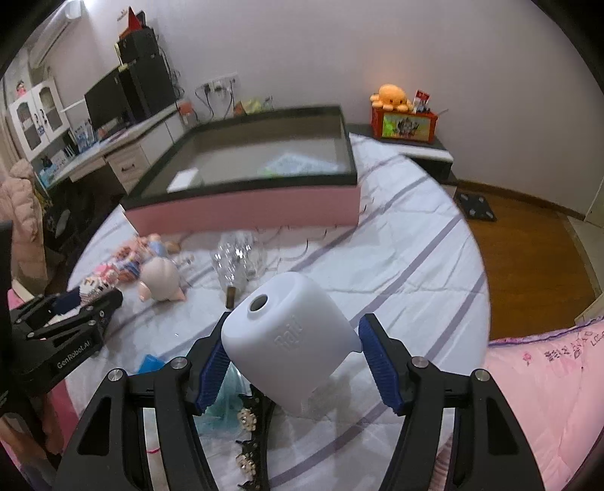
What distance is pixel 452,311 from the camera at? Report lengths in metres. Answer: It's roughly 0.152m from the lens.
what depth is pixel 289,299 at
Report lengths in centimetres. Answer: Close to 8.2cm.
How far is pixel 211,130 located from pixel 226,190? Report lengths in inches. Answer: About 10.1in apart.
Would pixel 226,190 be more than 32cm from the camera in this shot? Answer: No.
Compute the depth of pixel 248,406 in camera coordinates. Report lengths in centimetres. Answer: I'd say 11.8cm.
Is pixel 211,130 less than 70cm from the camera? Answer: Yes.
